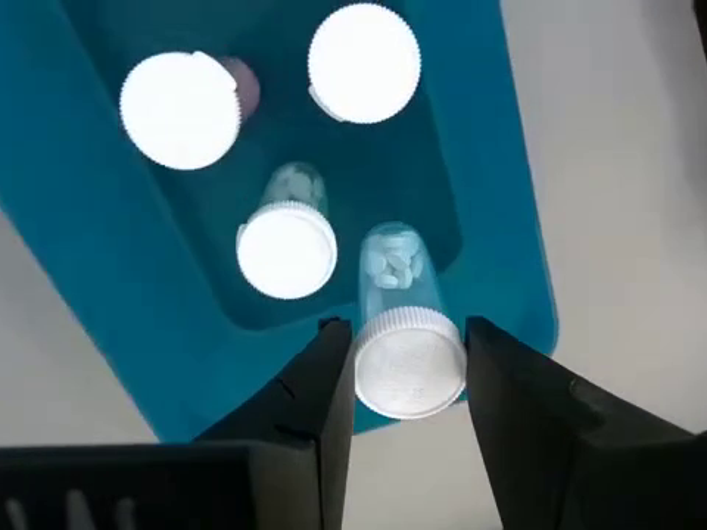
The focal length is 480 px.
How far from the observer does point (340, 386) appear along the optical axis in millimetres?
78

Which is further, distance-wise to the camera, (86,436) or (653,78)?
(86,436)

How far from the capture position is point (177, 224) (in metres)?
0.186

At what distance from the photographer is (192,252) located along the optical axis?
18.9 centimetres

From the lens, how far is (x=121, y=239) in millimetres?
160

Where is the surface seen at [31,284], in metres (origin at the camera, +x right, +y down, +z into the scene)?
(-0.123, 0.008, 0.187)

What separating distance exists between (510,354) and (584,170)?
0.439 ft

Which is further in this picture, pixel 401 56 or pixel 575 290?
pixel 575 290

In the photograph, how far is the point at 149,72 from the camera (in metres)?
0.107

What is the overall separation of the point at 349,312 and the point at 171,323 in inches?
2.80

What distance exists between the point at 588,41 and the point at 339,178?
4.09 inches

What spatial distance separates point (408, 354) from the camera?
3.72 inches

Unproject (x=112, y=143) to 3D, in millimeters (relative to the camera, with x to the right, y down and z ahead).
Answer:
(-82, -42, 166)

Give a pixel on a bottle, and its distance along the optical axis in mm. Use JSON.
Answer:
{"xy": [404, 342], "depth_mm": 94}

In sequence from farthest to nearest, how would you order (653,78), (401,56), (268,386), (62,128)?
(653,78)
(62,128)
(401,56)
(268,386)

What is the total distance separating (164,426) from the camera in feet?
0.507

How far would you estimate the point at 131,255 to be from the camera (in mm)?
163

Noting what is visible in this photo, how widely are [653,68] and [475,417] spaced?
158 mm
